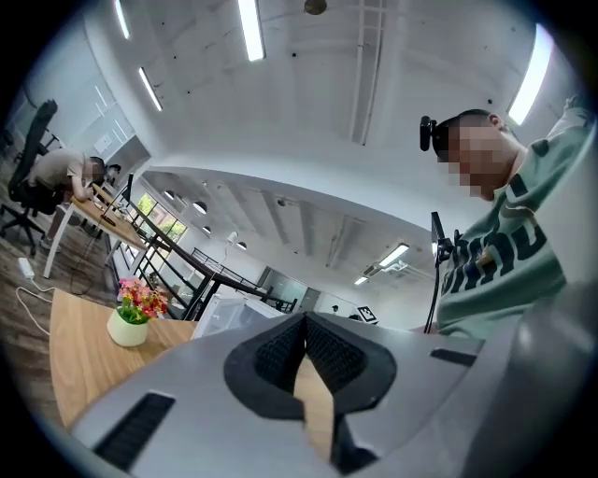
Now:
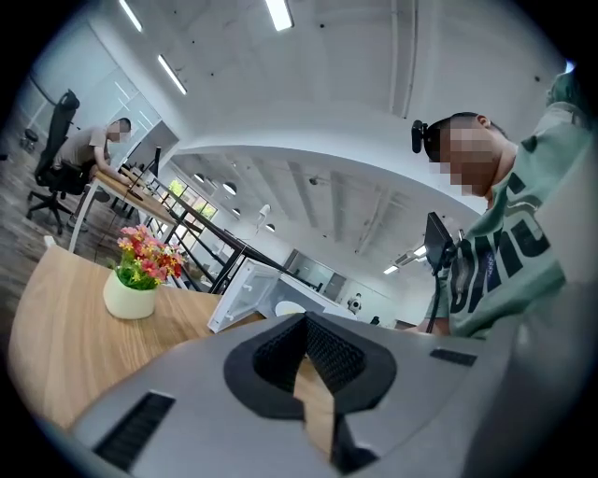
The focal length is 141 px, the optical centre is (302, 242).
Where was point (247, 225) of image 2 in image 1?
[217, 243]
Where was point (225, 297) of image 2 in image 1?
[200, 324]
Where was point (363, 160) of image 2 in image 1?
[321, 189]
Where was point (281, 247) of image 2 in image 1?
[254, 265]
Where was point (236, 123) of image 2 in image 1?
[208, 144]
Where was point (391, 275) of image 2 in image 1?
[361, 286]
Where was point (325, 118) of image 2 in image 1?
[291, 145]
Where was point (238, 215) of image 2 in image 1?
[209, 233]
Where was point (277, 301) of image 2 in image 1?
[246, 322]
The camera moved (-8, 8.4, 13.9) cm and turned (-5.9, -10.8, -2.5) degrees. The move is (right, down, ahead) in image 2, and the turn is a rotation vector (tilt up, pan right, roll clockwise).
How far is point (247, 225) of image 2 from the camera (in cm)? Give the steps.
In image 1: (217, 243)
Lens distortion: too large to triangulate
Estimated depth ≈ 651.5 cm
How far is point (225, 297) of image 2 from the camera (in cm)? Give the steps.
In image 1: (200, 324)
Lens distortion: too large to triangulate
Estimated depth ≈ 35.3 cm
